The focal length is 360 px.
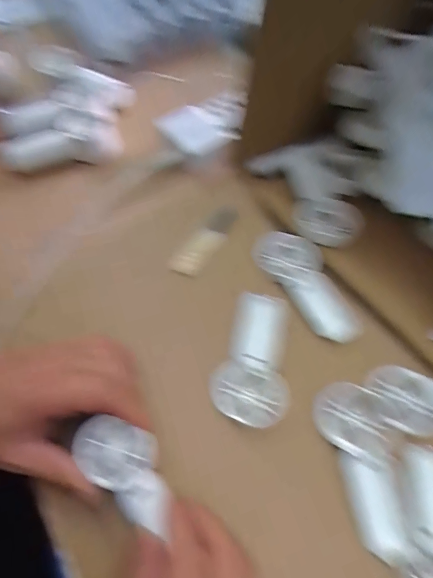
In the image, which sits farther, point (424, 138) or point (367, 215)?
point (367, 215)

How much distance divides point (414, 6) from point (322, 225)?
0.243 metres

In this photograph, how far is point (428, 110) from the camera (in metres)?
0.305

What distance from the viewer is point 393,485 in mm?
271

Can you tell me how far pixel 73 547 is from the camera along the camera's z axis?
10.16 inches

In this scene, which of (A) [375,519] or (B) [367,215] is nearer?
(A) [375,519]

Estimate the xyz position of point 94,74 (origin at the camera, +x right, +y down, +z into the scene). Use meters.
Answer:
(-0.146, -0.257, 0.431)

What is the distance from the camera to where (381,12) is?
34.7 centimetres

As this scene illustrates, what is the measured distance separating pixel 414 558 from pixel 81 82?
1.786ft

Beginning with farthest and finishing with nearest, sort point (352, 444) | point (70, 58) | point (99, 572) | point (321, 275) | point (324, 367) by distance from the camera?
point (70, 58)
point (321, 275)
point (324, 367)
point (352, 444)
point (99, 572)

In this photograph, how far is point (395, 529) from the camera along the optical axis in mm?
262

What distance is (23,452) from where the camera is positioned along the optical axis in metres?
0.239

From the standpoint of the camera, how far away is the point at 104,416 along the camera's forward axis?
262 mm

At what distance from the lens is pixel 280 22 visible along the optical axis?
0.280 m

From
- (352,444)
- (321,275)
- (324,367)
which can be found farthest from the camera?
(321,275)

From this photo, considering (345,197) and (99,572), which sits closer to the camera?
(99,572)

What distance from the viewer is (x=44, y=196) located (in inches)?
16.03

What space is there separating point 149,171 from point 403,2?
0.300 m

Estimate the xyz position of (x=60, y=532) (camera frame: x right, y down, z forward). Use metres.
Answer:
(-0.111, 0.173, 0.261)

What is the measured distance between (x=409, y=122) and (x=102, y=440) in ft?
1.158

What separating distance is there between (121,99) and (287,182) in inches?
8.60

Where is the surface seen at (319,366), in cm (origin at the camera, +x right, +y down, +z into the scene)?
(8.8, 6.6, 31.1)

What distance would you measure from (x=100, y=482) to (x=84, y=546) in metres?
0.057
